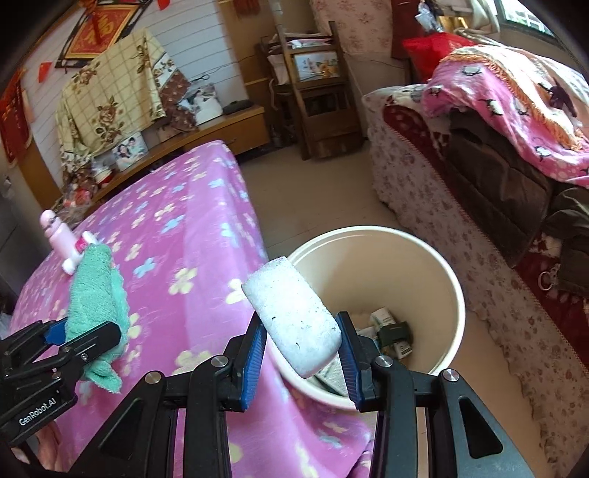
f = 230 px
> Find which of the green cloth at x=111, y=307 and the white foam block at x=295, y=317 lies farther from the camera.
the green cloth
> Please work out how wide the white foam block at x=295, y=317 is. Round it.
about 3 cm
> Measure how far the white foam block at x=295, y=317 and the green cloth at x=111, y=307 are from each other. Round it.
about 14 cm
